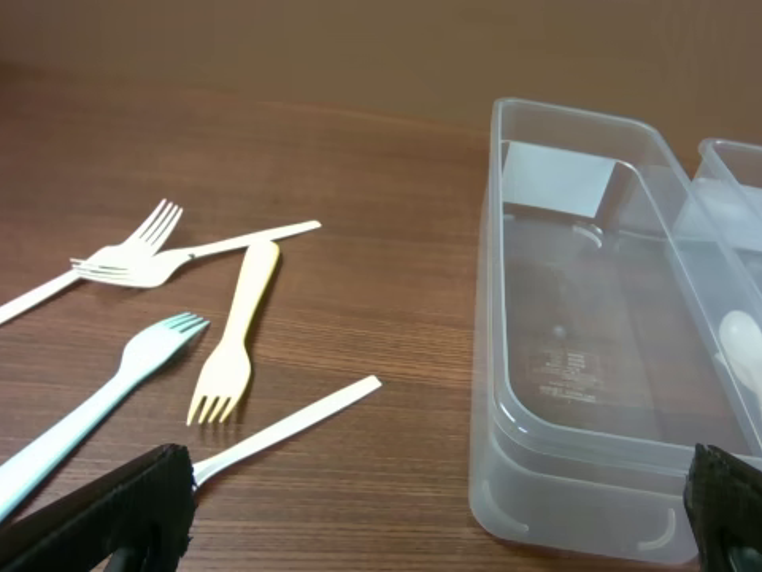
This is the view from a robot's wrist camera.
in the photo, which way should the gripper shift sideways to get in line with the white plastic fork at (146, 239)?
Answer:
Left
which way from the white fork handle at (40, 293) is the gripper in the image, left or right?
Answer:
Right
Would a 13 cm advance along the gripper axis move the fingertips beyond the level of the white fork handle at (40, 293)? Yes or no?
Answer:
No
